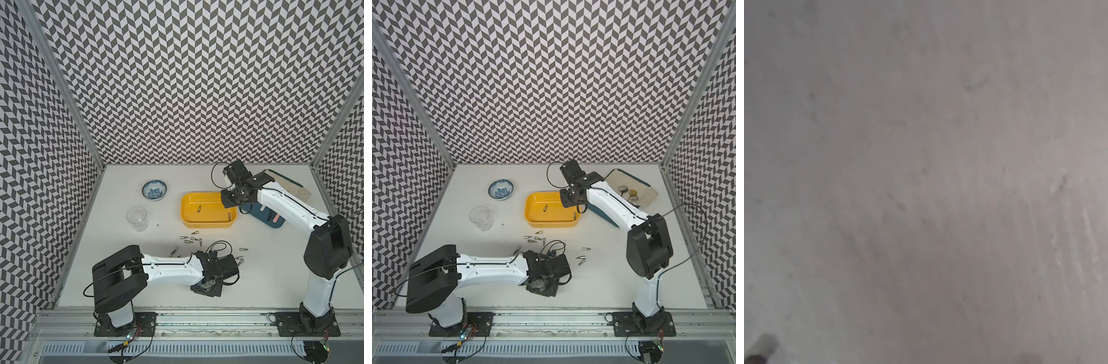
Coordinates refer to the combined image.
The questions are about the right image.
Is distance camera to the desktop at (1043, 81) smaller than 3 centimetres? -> no
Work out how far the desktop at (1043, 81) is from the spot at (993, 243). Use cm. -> about 2.9 centimetres
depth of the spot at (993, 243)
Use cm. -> about 7.3 centimetres
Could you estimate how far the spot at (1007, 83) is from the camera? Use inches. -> about 2.6 inches
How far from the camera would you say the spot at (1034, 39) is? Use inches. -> about 2.5 inches
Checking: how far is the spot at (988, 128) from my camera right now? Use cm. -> about 6.8 centimetres
